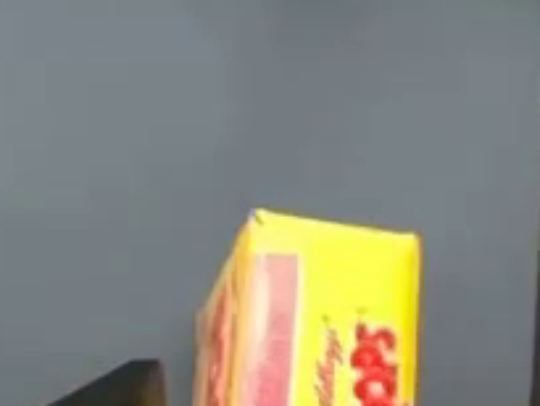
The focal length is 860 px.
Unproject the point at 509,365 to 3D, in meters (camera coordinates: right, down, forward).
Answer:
(0.096, 0.065, 0.331)

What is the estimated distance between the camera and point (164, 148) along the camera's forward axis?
0.329 m

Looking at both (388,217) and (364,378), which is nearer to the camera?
(364,378)

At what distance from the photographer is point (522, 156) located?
36.4cm

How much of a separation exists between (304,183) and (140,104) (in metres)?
0.069

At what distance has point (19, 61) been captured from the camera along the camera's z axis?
1.076 ft

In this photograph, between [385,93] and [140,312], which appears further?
[385,93]

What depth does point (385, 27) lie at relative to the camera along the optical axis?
1.214 ft

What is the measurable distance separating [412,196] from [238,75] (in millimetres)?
85

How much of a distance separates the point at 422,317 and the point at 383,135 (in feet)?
0.253

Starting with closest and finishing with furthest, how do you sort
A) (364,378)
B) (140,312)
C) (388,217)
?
(364,378) < (140,312) < (388,217)

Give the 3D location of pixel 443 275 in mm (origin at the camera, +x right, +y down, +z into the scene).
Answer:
(70, 29, 338)

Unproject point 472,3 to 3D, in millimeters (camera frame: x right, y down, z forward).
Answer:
(93, -90, 385)

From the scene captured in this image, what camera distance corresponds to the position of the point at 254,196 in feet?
1.086

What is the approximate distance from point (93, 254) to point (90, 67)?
0.242ft

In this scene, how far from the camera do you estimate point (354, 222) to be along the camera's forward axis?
0.337 m

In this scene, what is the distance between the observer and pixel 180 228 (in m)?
0.320

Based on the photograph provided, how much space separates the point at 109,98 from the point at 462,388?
0.175m

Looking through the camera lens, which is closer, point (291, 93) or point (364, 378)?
point (364, 378)

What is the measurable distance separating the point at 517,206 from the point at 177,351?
0.155 metres

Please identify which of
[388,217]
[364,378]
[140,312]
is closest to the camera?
[364,378]

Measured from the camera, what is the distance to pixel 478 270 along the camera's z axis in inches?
13.44

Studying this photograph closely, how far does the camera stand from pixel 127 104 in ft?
1.090
